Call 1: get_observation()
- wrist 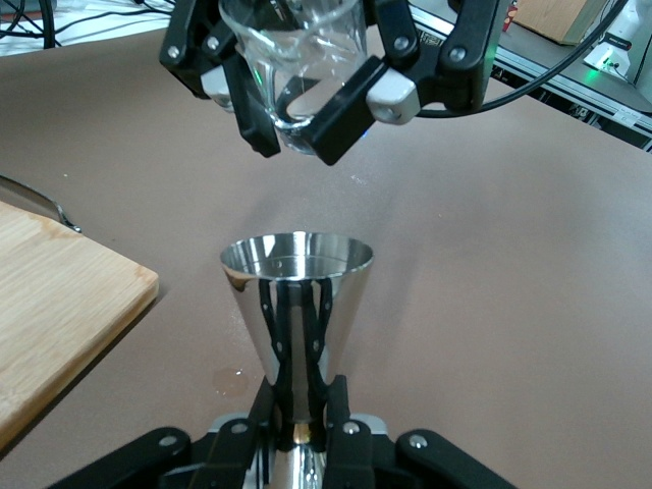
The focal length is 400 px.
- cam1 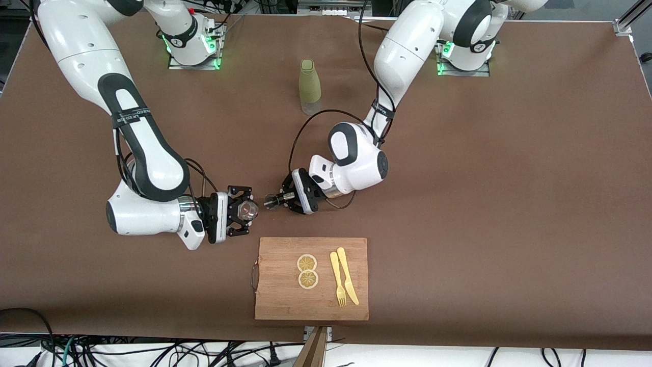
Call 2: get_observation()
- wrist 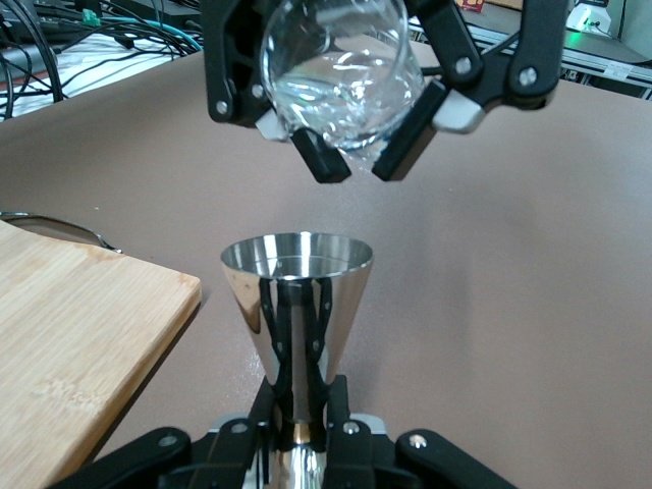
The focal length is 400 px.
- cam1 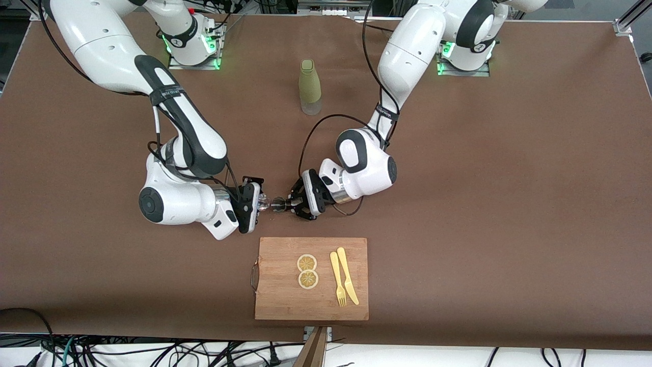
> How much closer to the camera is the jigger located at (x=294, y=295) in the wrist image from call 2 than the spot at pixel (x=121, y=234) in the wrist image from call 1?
172 mm
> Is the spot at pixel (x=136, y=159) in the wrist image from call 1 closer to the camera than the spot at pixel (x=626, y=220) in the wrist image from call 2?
Yes
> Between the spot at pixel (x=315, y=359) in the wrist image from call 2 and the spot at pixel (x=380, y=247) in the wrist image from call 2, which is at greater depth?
The spot at pixel (x=380, y=247) in the wrist image from call 2
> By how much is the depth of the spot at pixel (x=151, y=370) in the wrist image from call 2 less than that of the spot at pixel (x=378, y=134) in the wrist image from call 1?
324 mm
